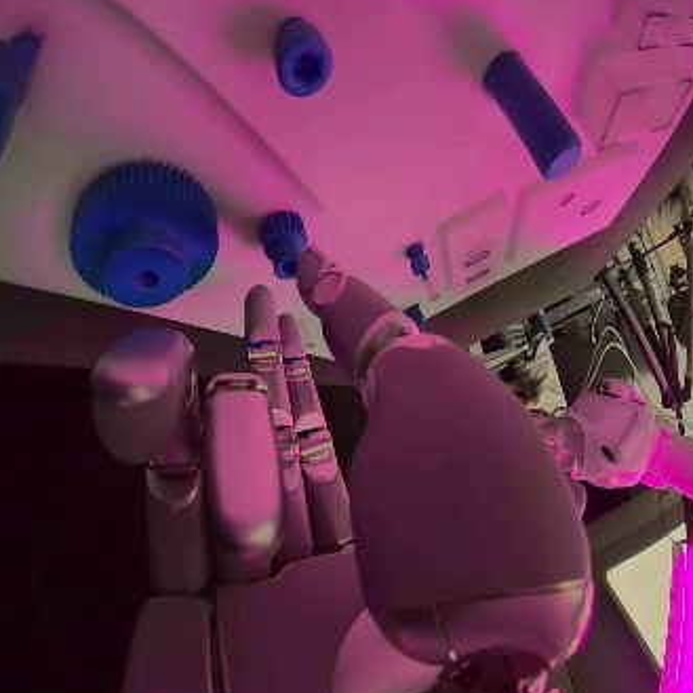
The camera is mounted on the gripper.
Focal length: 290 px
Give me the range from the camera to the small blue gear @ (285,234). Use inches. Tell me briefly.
The small blue gear @ (285,234) sits about 4.8 in away.
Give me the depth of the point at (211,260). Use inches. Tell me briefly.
That's 4.4 in.
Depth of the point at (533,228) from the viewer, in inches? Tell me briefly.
Estimated at 8.1 in.
